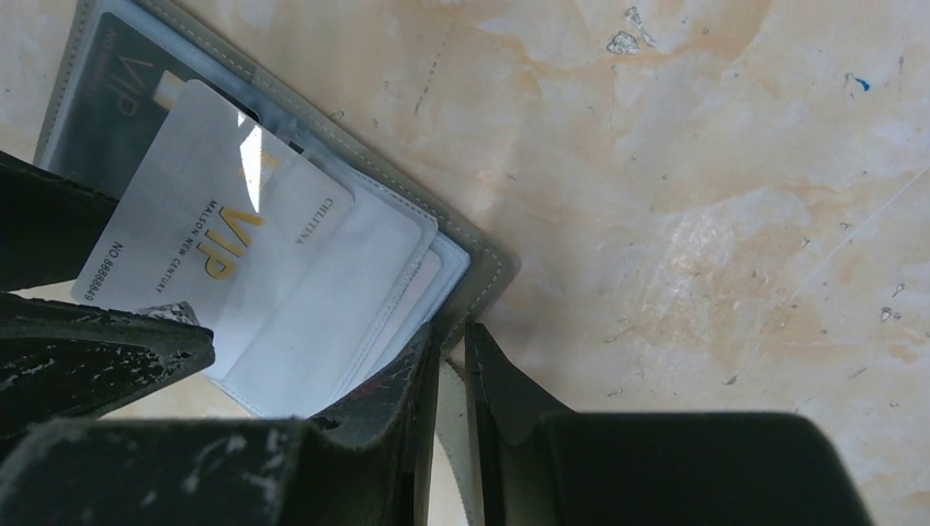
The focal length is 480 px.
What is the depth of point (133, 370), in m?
0.117
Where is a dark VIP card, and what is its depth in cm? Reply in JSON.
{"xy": [134, 76], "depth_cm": 15.0}
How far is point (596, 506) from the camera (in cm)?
3.0
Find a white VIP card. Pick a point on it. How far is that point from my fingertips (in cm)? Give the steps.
Where the fingertips would meet: pixel (452, 331), depth ≈ 14.9 cm
White VIP card: pixel (230, 213), depth ≈ 14.3 cm
Ahead = object depth − fingertip depth = 14.3 − 14.9 = -0.6 cm
Right of the fingertips ≈ -6.7 cm
Down from the fingertips ≈ -3.7 cm
Distance = √(ahead² + right² + down²) = √((-0.6)² + (-6.7)² + (-3.7)²) = 7.7 cm
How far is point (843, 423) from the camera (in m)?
0.135
